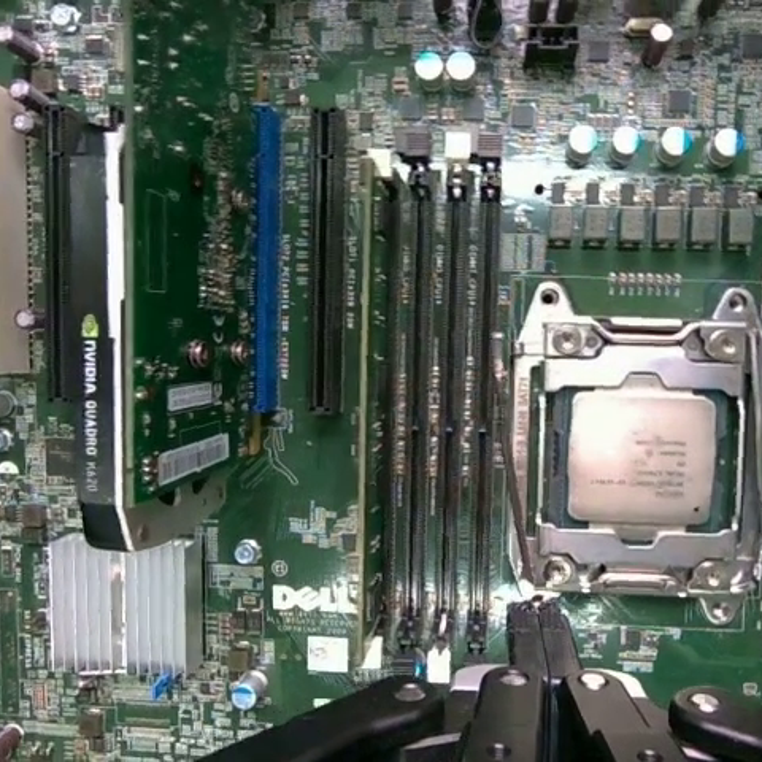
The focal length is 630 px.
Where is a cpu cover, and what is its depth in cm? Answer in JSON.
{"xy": [635, 359], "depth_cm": 18.4}
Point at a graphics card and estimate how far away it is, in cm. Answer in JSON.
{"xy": [84, 318], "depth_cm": 12.6}
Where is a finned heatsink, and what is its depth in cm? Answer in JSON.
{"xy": [116, 600], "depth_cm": 19.2}
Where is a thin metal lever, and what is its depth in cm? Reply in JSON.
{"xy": [518, 516], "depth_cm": 19.3}
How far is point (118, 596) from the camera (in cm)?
19.2
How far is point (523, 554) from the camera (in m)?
0.192
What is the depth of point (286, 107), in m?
0.191
